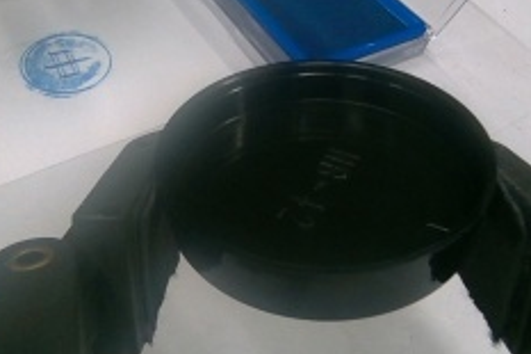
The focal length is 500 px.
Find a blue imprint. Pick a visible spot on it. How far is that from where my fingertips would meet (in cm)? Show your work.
Where the fingertips would meet: pixel (309, 181), depth ≈ 11.2 cm
Blue imprint: pixel (64, 62), depth ≈ 22.3 cm
Forward = object depth − fingertip depth = 22.3 − 11.2 = 11.1 cm
Right of the fingertips ≈ -10.2 cm
Down from the fingertips ≈ -4.7 cm
Distance = √(forward² + right² + down²) = √(11.1² + (-10.2)² + (-4.7)²) = 15.8 cm
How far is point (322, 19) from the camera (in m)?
0.253
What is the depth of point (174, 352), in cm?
15.5
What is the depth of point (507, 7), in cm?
32.2
